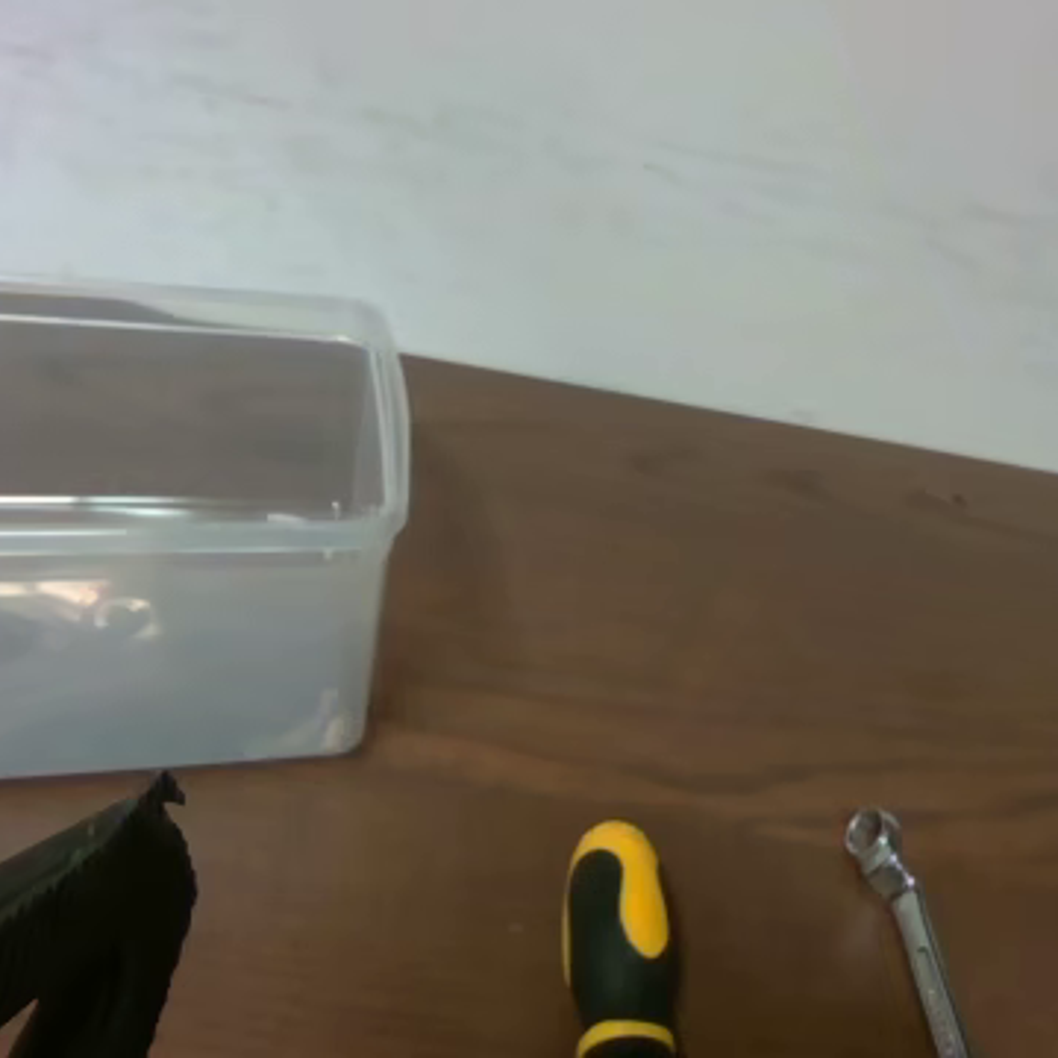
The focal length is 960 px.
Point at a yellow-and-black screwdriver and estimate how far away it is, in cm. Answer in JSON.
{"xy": [621, 944], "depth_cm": 24.8}
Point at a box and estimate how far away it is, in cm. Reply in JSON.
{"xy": [60, 486], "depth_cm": 39.6}
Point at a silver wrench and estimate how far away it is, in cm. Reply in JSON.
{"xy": [874, 836], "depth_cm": 33.3}
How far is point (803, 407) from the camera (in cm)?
61.5
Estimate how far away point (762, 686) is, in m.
0.393
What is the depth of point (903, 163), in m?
0.534
